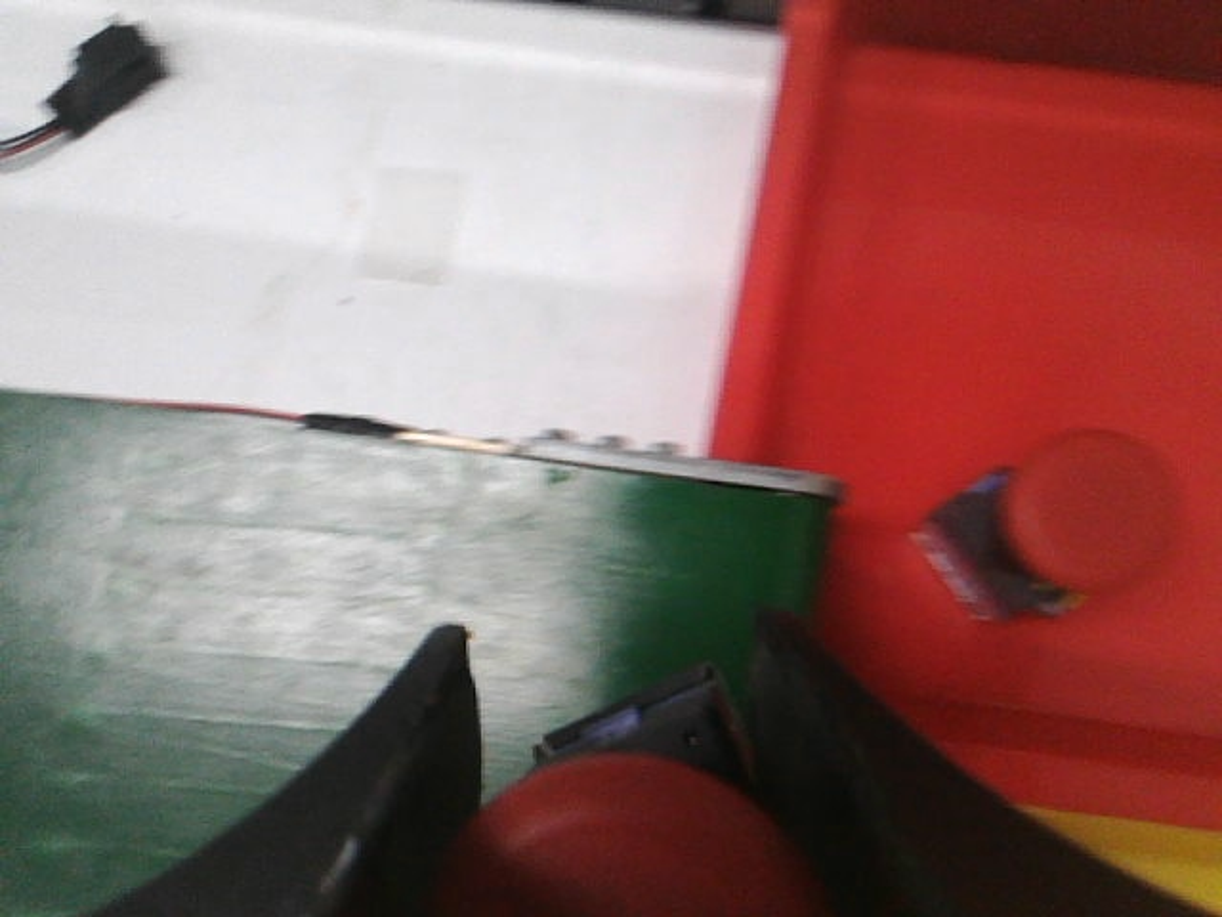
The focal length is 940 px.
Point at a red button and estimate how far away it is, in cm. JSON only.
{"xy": [623, 841], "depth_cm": 8.4}
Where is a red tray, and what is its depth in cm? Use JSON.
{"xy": [917, 287], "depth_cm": 30.8}
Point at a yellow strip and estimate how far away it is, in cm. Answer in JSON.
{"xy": [1125, 841], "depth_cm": 25.3}
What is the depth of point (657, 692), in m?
0.122
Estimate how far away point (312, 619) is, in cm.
22.1
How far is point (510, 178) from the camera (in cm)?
32.4
